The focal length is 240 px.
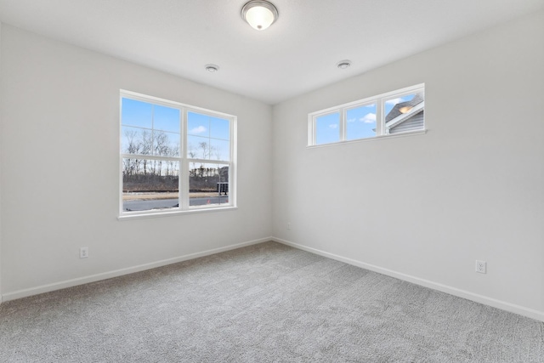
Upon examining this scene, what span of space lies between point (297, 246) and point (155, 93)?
3.25 m

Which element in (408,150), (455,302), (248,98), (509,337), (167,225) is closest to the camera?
(509,337)

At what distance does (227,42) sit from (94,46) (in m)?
1.51

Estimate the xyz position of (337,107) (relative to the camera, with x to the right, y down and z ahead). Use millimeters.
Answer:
(1006, -1130, 3645)

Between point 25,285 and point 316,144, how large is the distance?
3926 mm

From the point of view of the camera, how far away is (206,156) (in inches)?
154

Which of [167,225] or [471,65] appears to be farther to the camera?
[167,225]

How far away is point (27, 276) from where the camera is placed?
7.98ft

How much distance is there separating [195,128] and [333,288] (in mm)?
2989

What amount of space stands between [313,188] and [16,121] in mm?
3659

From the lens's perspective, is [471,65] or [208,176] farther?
[208,176]

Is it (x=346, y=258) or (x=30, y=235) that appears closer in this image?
(x=30, y=235)

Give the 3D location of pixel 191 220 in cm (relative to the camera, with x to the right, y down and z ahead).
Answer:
(-122, 59, 363)

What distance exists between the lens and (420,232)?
9.12 ft

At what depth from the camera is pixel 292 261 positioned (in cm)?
352

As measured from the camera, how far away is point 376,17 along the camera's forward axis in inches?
85.9

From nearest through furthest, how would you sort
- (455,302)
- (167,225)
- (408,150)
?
(455,302), (408,150), (167,225)

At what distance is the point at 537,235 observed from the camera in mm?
2107

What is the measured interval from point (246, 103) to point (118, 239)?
288cm

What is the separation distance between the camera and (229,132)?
13.8 feet

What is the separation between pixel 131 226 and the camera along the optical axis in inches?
121

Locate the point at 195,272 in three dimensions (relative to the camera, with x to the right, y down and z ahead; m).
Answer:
(-0.98, 1.17, 3.08)

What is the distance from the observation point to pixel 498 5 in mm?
2037
